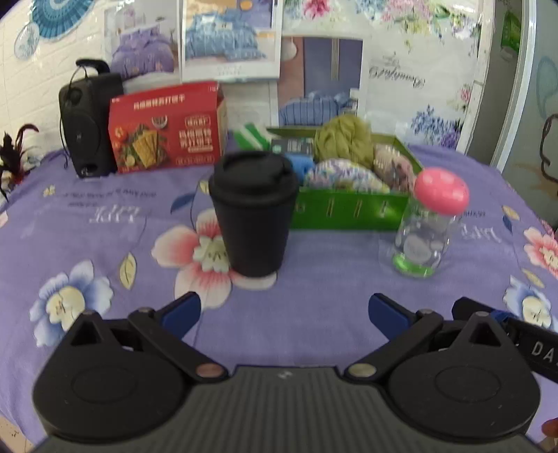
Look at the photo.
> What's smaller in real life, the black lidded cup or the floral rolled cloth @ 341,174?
the floral rolled cloth
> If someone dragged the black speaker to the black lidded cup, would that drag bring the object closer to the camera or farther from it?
closer
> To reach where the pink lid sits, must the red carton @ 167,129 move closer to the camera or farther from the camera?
closer
